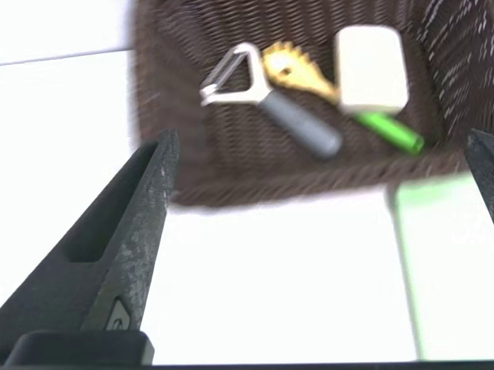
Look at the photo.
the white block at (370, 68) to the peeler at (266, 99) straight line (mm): 104
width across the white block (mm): 65
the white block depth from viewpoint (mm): 365
